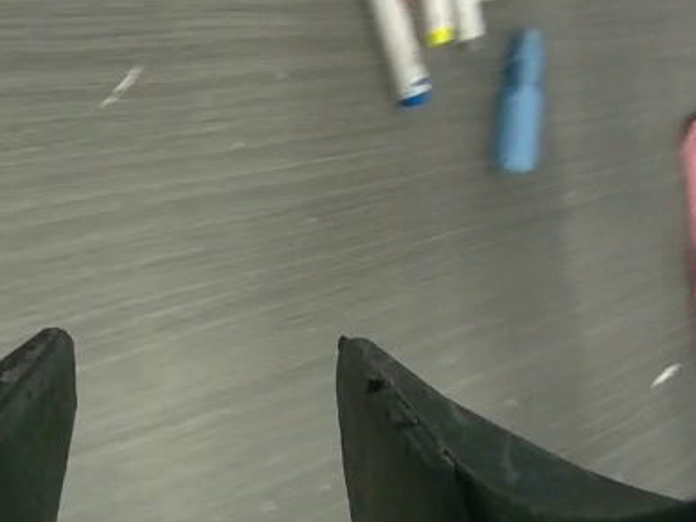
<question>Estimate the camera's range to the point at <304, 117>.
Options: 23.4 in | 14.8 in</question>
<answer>14.8 in</answer>
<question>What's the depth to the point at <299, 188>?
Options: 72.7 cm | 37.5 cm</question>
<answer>37.5 cm</answer>
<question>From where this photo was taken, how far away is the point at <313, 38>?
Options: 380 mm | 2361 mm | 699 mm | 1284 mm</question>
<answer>380 mm</answer>
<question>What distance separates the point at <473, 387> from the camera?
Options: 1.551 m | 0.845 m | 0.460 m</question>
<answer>0.460 m</answer>
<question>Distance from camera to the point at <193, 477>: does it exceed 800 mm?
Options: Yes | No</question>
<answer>No</answer>
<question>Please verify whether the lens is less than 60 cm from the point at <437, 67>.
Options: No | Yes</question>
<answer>Yes</answer>
